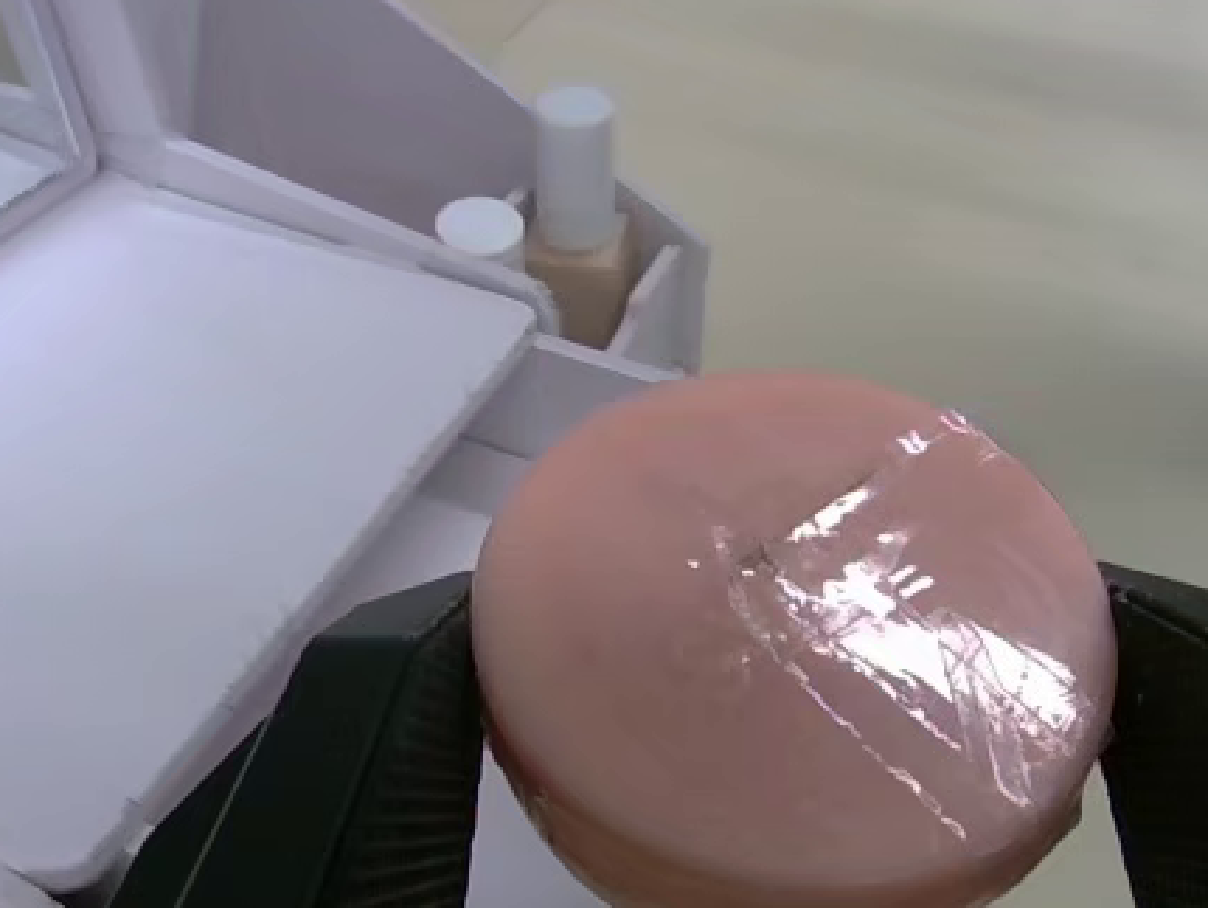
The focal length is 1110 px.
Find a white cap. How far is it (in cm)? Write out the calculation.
Location: (574, 119)
Endpoints: (574, 88), (574, 251)
Span in pixels = 251 - 88 = 163 px
Physical span ≈ 4.9 cm
Distance from the camera = focal length × physical span / span in pixels = 1110 × 4.9 / 163 = 33.4 cm
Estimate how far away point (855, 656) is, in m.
0.088
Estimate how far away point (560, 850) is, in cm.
8.7
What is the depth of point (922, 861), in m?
0.079
